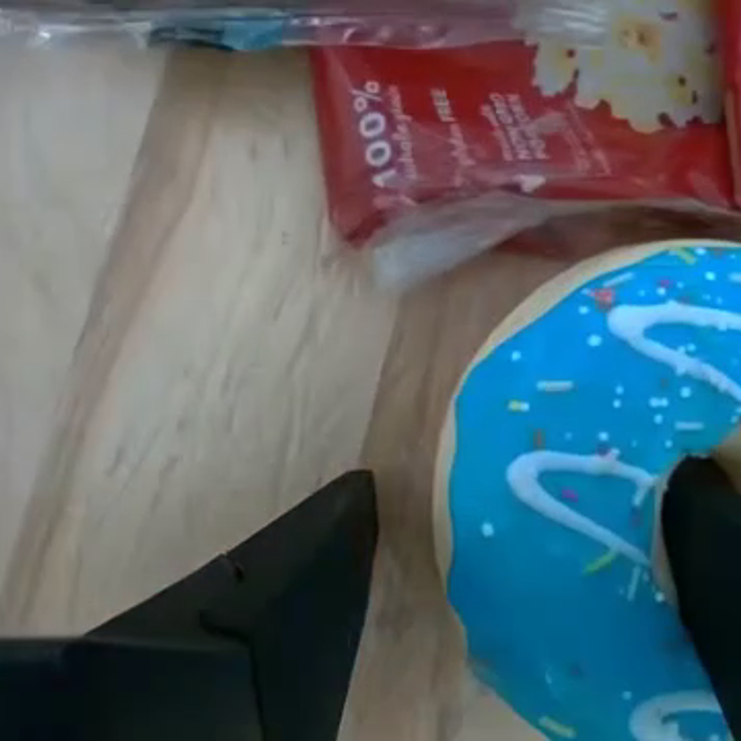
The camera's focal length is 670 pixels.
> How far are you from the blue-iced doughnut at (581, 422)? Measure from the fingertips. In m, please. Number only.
0.030
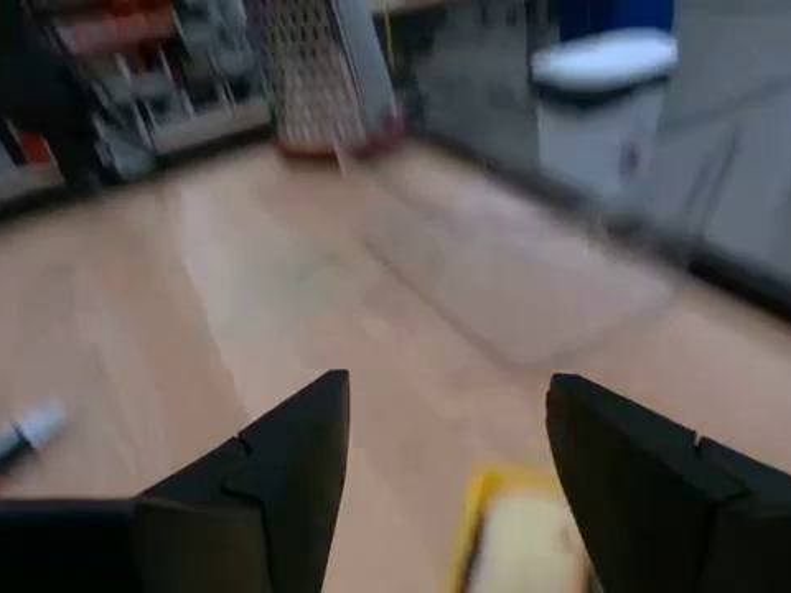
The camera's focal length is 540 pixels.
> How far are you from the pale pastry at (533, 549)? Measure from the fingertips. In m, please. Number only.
0.112
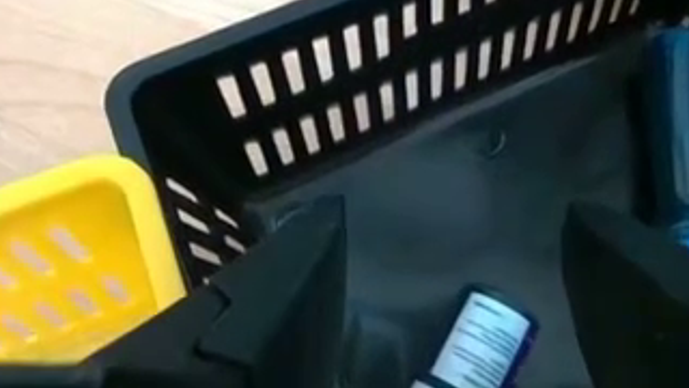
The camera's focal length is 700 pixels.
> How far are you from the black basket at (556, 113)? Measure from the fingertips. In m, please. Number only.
0.087
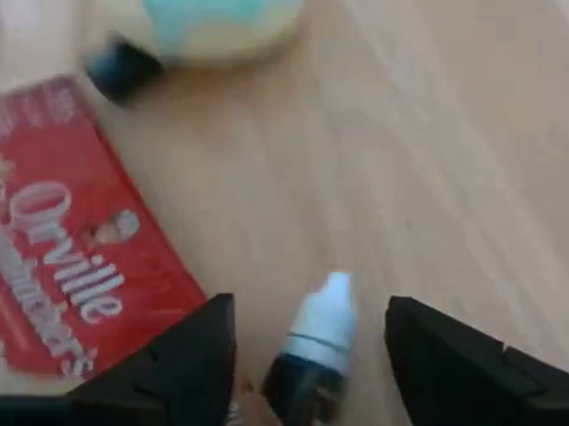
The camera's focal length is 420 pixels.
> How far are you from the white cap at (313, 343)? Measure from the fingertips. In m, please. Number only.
0.009
